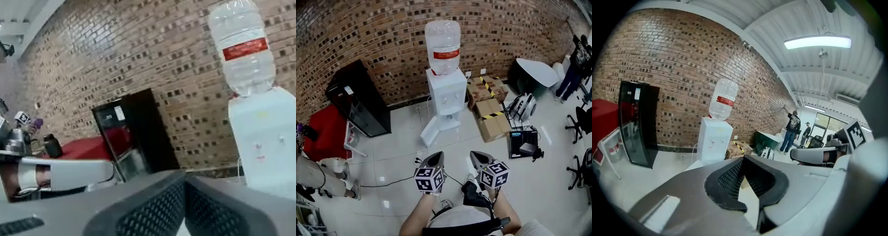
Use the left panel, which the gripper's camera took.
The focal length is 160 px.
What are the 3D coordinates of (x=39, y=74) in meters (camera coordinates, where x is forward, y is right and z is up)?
(2.553, -1.877, 0.669)

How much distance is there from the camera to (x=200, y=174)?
151.3 cm

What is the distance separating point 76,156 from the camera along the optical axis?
4.198ft

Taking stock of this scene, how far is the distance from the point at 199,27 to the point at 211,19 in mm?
509

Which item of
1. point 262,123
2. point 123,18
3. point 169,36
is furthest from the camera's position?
point 123,18

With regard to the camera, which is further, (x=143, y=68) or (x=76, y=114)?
(x=76, y=114)

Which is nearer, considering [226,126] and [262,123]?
[262,123]

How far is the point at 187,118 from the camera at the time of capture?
1375 millimetres

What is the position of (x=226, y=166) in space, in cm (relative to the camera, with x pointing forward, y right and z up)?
(135.2, 69.3, -46.8)

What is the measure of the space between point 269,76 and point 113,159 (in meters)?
1.326

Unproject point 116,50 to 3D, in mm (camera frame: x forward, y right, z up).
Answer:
(1506, -322, 652)

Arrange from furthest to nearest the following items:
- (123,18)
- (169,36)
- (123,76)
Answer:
(123,76)
(123,18)
(169,36)

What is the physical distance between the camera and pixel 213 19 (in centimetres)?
57.9

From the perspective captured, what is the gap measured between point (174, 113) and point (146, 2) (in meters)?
1.005

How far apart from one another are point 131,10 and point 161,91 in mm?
793

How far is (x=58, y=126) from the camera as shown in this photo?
267.5cm

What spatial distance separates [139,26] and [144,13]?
0.402 ft

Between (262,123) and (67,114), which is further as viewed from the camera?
(67,114)

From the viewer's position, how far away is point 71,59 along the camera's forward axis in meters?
1.934

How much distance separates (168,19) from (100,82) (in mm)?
1005

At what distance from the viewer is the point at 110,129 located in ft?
4.340

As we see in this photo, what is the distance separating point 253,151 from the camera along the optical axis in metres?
0.618

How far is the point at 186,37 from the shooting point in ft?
3.651
